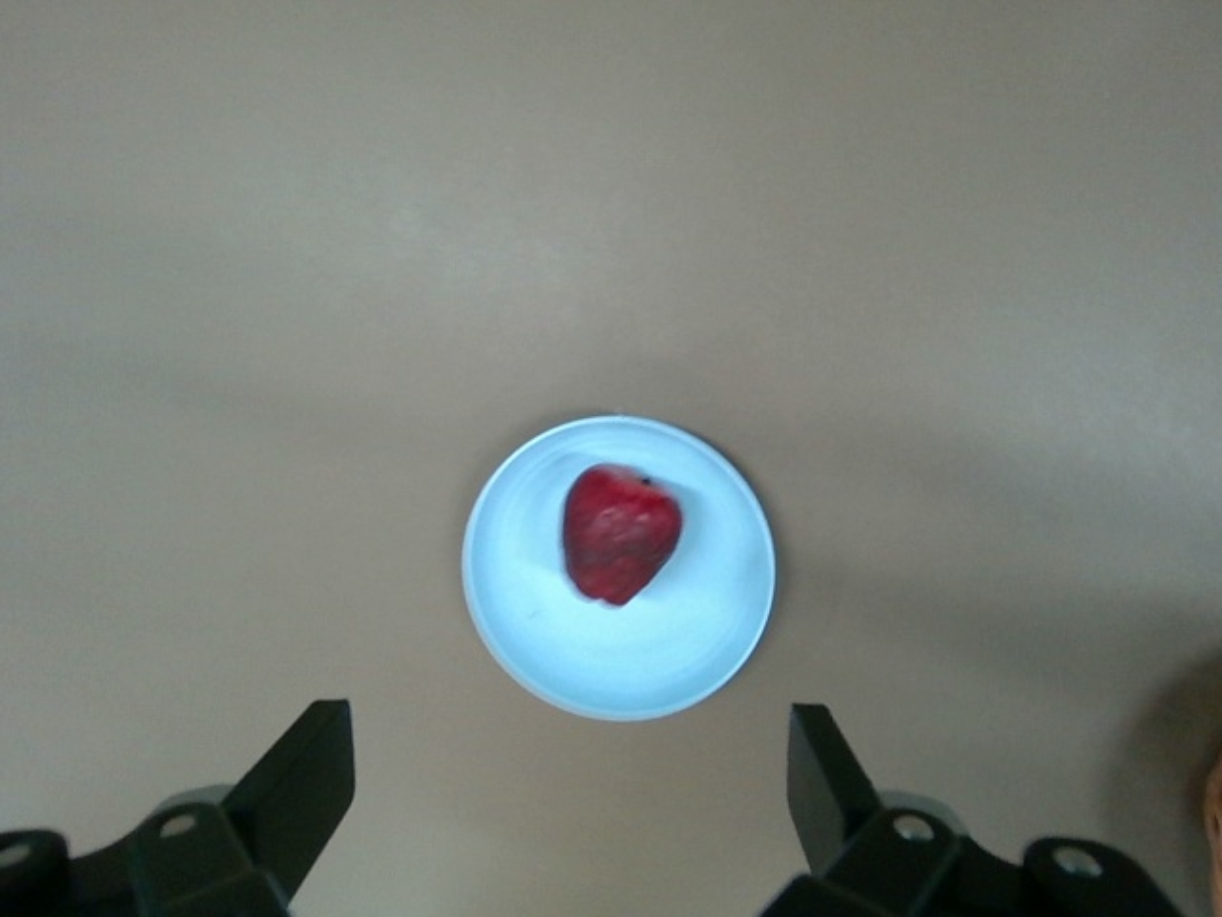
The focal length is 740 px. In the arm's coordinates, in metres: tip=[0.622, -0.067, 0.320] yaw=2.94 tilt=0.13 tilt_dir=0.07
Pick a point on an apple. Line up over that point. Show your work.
Apple: at (621, 526)
Going straight down, the gripper lands at: (654, 520)
Error right in the picture ≈ -0.019 m
Error up in the picture ≈ -0.002 m
Picture right, in the arm's axes = (cos(yaw), sin(yaw)) = (cos(2.94), sin(2.94)) = (-0.980, 0.200)
Picture up, in the arm's axes = (-sin(yaw), cos(yaw)) = (-0.200, -0.980)
Move = error right × picture right + error up × picture up = -0.019 × (-0.980, 0.200) + (-0.002) × (-0.200, -0.980) = (0.019, -0.002) m
Goal = tip + move = (0.622, -0.067) + (0.019, -0.002) = (0.641, -0.069) m
Distance to move = √(0.019² + (-0.002)²) = 0.019 m
Lined up already (within 0.02 m)? 0.019 < 0.02, so yes
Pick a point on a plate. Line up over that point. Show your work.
Plate: at (642, 660)
Going straight down, the gripper lands at: (654, 520)
Error right in the picture ≈ -0.015 m
Error up in the picture ≈ -0.107 m
Picture right, in the arm's axes = (cos(yaw), sin(yaw)) = (cos(2.94), sin(2.94)) = (-0.980, 0.200)
Picture up, in the arm's axes = (-sin(yaw), cos(yaw)) = (-0.200, -0.980)
Move = error right × picture right + error up × picture up = -0.015 × (-0.980, 0.200) + (-0.107) × (-0.200, -0.980) = (0.036, 0.102) m
Goal = tip + move = (0.622, -0.067) + (0.036, 0.102) = (0.658, 0.035) m
Distance to move = √(0.036² + 0.102²) = 0.108 m
Lined up already (within 0.02 m)? 0.108 ≥ 0.02, so no
